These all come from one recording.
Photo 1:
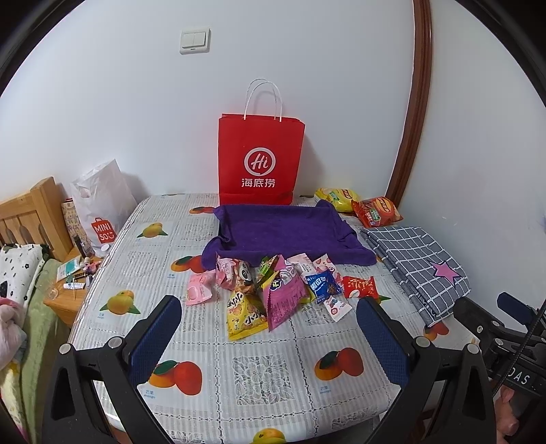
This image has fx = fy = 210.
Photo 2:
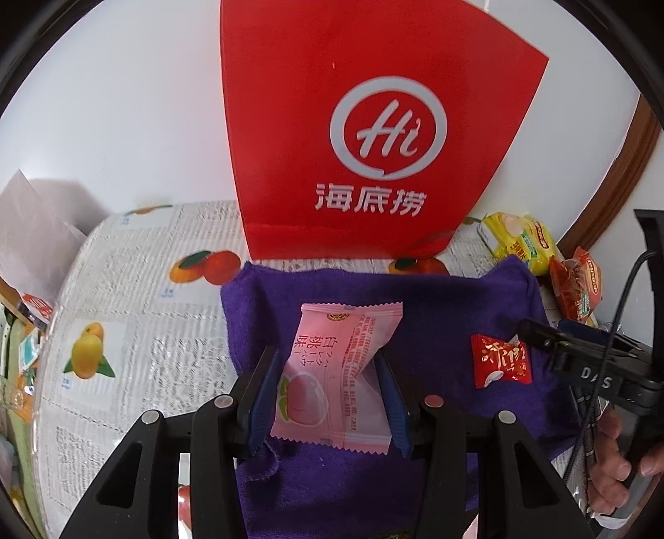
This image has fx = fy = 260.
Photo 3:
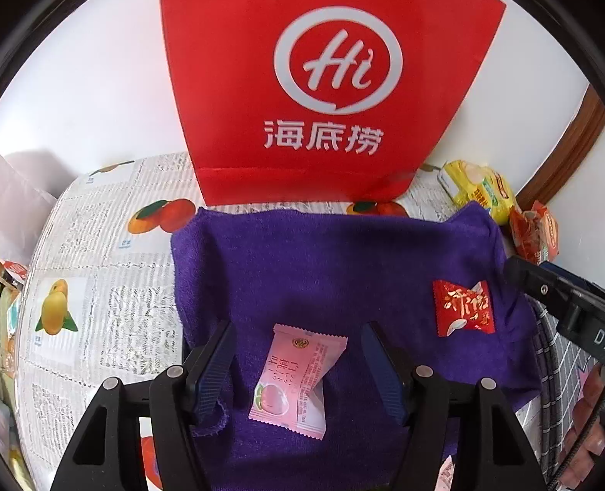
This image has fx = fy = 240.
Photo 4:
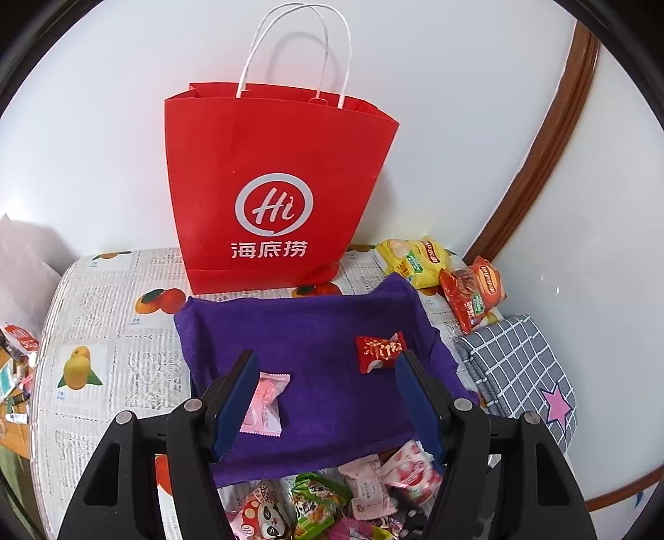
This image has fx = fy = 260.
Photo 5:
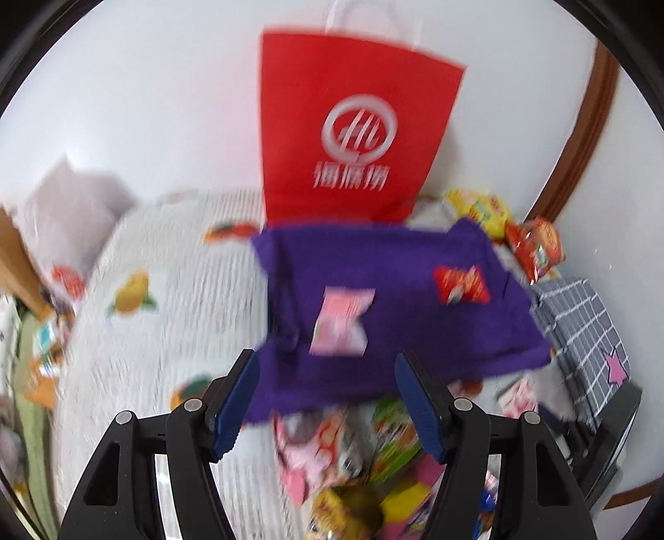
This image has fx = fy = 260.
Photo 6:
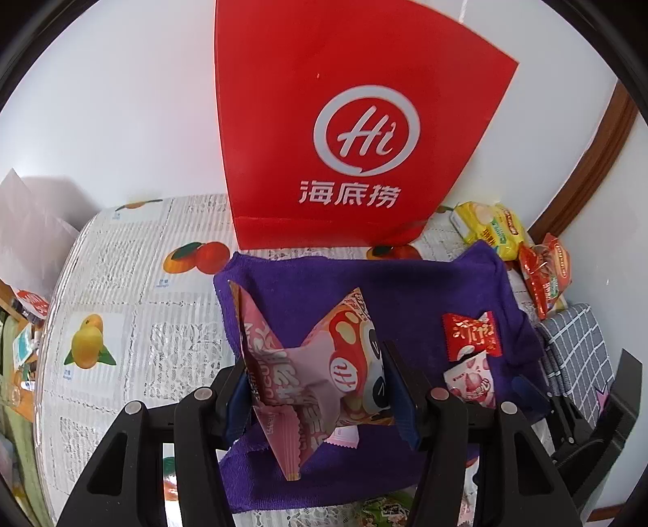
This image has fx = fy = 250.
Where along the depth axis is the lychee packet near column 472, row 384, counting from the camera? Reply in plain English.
It's about 7.7 inches away.

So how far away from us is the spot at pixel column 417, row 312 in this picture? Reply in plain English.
Estimated at 10.0 inches.

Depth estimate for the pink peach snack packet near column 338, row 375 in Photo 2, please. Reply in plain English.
3.8 inches from the camera.

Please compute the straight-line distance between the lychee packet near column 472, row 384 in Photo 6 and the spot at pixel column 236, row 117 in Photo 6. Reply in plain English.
~12.3 inches

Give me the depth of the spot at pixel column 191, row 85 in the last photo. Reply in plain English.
7.8 inches.

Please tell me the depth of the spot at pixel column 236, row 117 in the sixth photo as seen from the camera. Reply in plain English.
Approximately 5.9 inches.

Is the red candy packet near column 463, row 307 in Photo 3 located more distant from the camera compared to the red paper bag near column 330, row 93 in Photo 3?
yep

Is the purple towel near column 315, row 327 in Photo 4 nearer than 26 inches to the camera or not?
yep

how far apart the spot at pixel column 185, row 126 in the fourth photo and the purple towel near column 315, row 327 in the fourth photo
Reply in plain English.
Roughly 11.3 inches in a straight line.

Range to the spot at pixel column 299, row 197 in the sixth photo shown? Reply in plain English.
About 8.8 inches.

